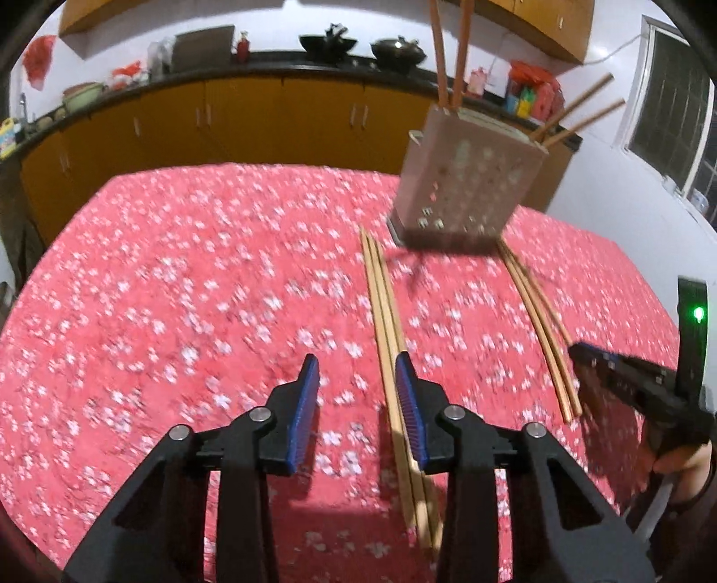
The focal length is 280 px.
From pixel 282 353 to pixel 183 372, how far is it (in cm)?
6.9

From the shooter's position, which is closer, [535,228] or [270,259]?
[270,259]

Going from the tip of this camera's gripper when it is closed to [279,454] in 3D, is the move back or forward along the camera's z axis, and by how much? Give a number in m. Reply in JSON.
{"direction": "back", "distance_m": 0.067}

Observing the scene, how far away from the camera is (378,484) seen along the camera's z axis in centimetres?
12.5

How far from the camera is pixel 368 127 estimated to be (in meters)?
1.184

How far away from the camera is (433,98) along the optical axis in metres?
1.099

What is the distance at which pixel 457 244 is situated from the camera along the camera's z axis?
0.928ft

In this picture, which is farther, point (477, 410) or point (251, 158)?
point (251, 158)

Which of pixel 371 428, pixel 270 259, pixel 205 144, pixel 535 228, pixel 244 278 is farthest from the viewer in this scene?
pixel 205 144

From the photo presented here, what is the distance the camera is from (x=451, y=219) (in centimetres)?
25.8

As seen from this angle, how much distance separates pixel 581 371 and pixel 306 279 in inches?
10.59

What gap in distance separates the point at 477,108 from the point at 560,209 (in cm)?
103.2

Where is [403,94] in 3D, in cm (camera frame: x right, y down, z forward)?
(22.0, -94.4, 107.5)

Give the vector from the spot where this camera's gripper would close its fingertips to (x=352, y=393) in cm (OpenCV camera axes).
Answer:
(-0.3, 2.8, 3.3)

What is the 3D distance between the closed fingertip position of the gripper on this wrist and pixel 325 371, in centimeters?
4.7

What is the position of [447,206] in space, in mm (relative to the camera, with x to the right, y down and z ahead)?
(85, -81, 247)

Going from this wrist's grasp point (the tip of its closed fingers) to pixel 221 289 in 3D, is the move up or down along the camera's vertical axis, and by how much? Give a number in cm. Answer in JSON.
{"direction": "up", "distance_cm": 3.6}

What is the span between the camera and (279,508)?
10.7cm

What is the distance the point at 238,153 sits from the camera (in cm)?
116.1

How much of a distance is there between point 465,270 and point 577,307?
172 mm

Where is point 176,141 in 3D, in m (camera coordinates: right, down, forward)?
(-0.907, -0.749, 1.012)

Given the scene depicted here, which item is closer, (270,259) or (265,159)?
(270,259)

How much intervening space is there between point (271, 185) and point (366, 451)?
0.311 m

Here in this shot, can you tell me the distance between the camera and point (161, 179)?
11.93 inches

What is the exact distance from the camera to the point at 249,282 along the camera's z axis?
0.683 ft

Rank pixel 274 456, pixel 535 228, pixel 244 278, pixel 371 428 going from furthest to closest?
pixel 535 228 → pixel 244 278 → pixel 371 428 → pixel 274 456

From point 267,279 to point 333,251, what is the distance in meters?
0.069
